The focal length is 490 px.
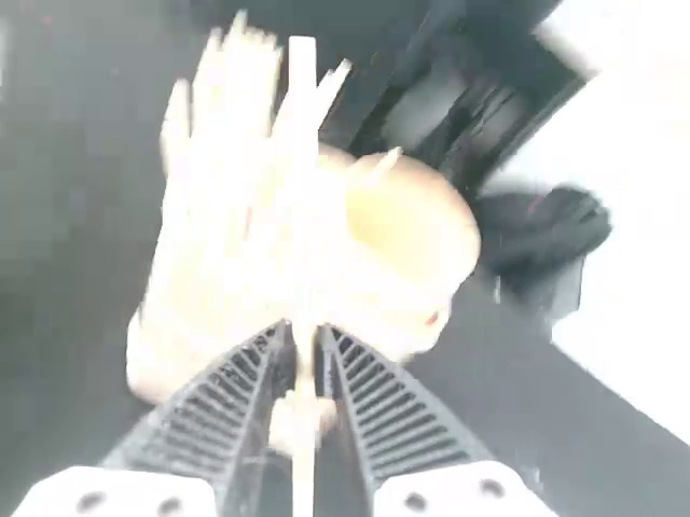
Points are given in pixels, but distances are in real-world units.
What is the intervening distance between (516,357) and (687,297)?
0.741m

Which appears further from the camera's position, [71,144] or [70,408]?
[71,144]

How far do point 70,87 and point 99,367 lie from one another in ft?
0.901

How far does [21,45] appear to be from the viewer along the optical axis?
0.452 meters

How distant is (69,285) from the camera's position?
334mm

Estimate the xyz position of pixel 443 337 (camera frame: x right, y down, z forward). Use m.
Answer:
(0.093, 0.077, 0.436)

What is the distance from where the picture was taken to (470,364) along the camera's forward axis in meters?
0.431

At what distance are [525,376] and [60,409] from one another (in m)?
0.369

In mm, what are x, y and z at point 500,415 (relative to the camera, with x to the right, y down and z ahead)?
(135, 137, 411)

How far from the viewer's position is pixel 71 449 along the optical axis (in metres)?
0.281

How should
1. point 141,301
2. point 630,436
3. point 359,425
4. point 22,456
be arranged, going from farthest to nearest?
point 630,436, point 141,301, point 22,456, point 359,425

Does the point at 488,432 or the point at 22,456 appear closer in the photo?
the point at 22,456

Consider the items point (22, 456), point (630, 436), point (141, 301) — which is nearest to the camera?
point (22, 456)

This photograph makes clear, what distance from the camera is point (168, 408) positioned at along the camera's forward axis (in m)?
0.093

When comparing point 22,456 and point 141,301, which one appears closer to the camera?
point 22,456

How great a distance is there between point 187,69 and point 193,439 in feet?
1.670

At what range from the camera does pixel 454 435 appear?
9.0 cm

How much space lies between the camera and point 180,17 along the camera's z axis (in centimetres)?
57.4

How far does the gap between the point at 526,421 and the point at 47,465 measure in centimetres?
35.3

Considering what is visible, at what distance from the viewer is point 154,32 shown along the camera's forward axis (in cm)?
54.0

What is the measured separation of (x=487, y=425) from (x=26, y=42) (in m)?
0.537

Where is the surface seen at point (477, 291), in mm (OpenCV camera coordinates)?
(138, 40, 489)

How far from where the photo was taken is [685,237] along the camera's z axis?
0.979 m
